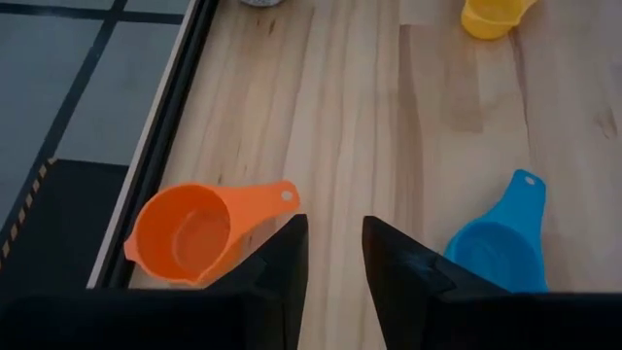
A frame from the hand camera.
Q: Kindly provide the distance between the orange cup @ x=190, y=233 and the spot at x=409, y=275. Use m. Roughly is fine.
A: about 0.28 meters
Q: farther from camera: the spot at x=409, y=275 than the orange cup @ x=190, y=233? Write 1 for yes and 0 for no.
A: 0
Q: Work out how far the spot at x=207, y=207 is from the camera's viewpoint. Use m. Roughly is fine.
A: about 0.31 meters
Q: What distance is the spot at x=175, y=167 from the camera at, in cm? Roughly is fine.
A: about 34 centimeters
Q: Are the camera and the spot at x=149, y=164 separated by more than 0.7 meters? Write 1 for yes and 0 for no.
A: 0
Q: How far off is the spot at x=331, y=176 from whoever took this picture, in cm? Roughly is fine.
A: about 33 centimeters
